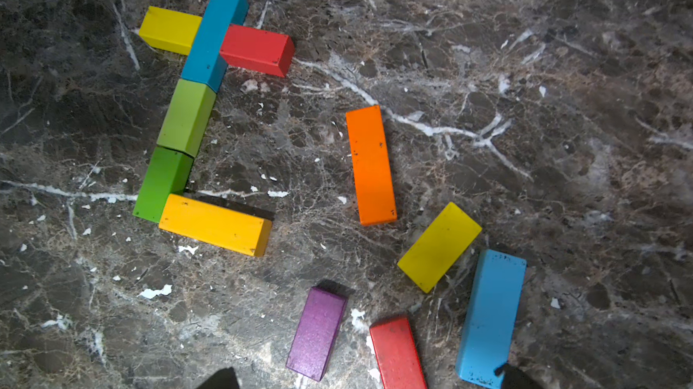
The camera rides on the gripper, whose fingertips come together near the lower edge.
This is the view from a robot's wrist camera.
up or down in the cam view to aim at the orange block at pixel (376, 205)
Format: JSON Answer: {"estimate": "up"}
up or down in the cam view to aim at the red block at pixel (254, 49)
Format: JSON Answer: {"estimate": "up"}
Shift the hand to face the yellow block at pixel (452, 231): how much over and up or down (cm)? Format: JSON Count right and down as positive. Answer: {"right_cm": 6.3, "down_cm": -0.2}
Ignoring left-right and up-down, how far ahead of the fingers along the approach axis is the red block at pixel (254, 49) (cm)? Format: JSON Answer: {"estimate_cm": 21.3}
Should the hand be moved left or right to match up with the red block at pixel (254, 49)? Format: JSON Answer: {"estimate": "left"}
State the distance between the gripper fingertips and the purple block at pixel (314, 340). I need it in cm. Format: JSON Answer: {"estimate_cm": 11.0}
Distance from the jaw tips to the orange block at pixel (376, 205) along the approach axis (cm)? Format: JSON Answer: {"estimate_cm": 12.8}
